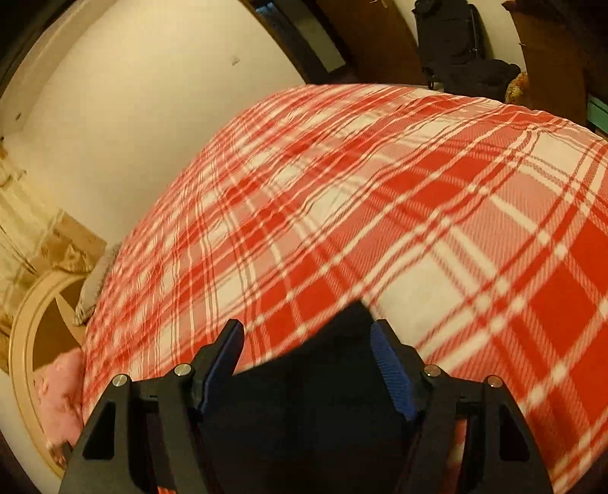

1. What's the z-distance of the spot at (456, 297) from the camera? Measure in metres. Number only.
0.098
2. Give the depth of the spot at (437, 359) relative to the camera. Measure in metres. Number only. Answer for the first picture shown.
0.089
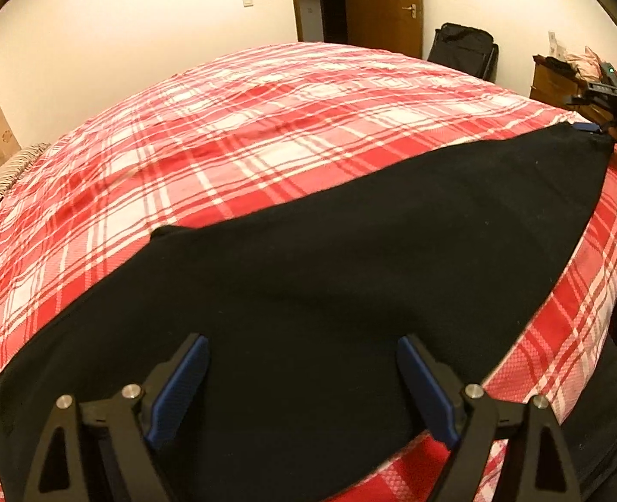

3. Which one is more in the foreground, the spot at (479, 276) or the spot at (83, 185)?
spot at (479, 276)
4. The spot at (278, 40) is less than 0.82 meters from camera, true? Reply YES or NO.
NO
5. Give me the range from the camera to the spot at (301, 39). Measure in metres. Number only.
1.940
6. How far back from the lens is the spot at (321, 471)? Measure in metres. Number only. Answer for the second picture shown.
0.078
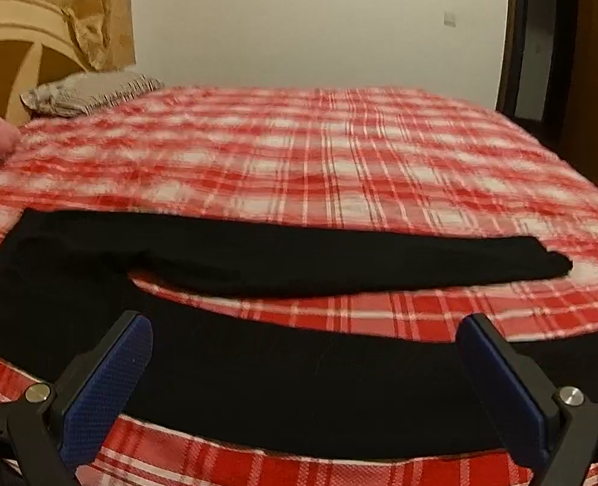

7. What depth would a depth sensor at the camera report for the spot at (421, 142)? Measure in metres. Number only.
0.896
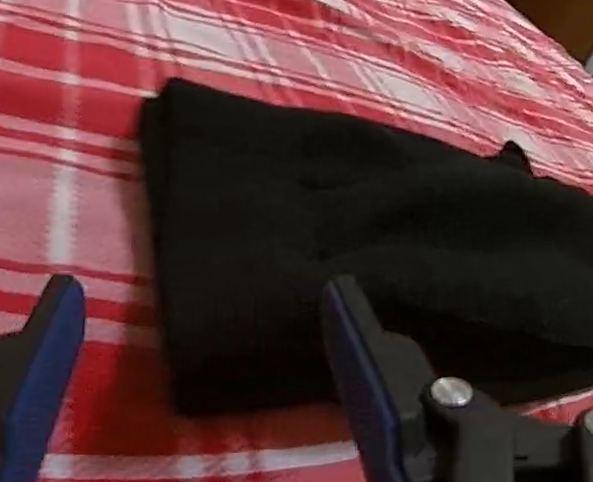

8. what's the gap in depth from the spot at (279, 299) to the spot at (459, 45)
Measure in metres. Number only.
0.497
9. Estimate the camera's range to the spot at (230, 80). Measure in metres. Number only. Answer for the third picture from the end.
0.542
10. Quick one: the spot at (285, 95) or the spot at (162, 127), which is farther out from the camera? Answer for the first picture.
spot at (162, 127)
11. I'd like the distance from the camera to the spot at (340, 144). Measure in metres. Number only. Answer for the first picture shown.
0.337
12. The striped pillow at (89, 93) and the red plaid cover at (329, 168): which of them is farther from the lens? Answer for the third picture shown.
striped pillow
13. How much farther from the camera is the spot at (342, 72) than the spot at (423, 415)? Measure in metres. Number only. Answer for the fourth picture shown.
0.275
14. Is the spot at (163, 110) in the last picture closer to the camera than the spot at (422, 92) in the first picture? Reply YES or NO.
YES
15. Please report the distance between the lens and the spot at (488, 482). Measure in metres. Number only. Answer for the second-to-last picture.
0.206
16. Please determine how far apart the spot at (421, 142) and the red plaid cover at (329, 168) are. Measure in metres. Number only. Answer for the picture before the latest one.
0.326
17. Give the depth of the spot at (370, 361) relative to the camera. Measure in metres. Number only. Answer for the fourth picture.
0.094
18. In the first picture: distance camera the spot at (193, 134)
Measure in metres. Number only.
1.768
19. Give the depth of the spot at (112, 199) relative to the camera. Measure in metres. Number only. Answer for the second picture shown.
0.223
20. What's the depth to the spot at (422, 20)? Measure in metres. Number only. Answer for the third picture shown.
1.990
